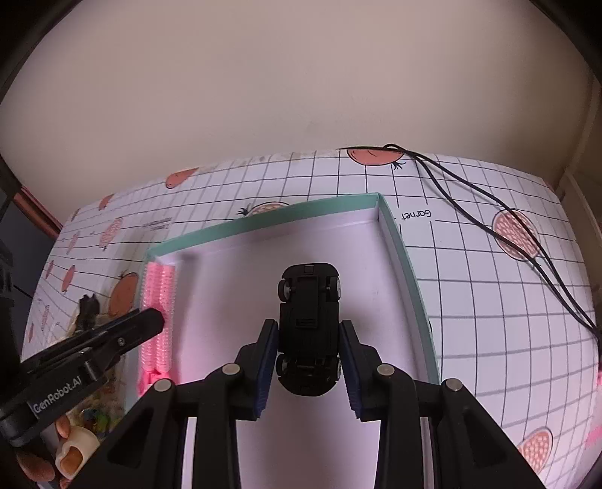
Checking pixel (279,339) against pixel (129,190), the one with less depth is pixel (279,339).
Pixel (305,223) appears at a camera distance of 19 centimetres.
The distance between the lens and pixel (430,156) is 22 centimetres.
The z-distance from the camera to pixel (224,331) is 17 centimetres.
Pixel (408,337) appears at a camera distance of 14 centimetres.
